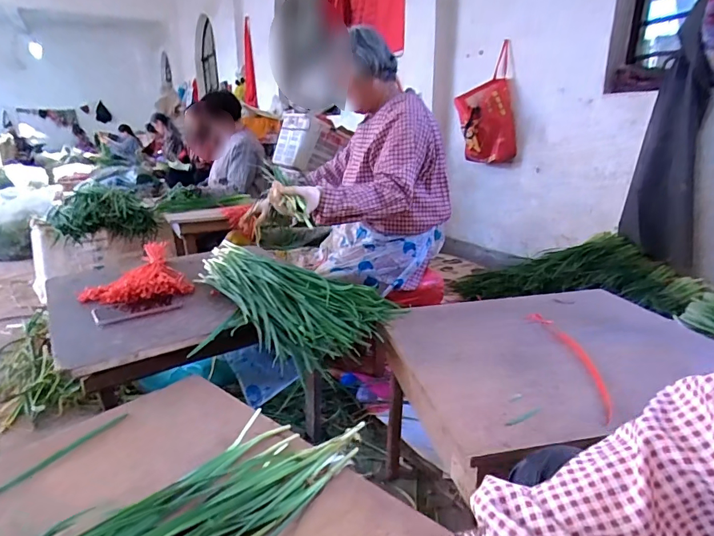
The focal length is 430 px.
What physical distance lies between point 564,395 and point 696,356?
278 mm

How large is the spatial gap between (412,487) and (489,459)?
52.0 cm

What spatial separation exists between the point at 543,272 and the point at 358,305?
1076 mm

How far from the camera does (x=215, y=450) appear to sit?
1.975 ft

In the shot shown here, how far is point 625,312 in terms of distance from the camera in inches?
35.79

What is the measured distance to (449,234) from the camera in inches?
104.94

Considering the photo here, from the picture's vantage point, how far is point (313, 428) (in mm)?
1121

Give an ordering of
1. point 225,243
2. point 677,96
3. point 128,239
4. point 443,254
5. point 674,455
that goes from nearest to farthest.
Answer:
point 674,455 → point 225,243 → point 677,96 → point 128,239 → point 443,254

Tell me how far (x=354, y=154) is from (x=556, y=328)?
0.796 m

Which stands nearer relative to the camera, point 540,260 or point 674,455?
point 674,455

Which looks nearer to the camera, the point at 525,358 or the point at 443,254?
the point at 525,358

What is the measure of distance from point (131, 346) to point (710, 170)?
6.462ft

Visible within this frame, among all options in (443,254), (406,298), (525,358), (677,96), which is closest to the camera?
(525,358)

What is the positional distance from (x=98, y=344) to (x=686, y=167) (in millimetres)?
2035

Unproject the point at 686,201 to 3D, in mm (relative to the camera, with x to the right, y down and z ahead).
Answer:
(1285, -259, 1690)

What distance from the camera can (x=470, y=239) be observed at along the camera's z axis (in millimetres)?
2553

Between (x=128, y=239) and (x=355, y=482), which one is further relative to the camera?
(x=128, y=239)

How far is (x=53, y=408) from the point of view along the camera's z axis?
1.243 metres

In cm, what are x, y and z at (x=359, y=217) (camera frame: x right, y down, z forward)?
(0.7, -12.9, 110.6)

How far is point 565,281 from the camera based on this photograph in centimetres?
166.4

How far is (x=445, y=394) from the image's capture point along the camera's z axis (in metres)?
0.653

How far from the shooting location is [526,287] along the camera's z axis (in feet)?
5.828

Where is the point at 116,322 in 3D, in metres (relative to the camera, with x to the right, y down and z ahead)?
(-0.477, 0.107, 0.859)
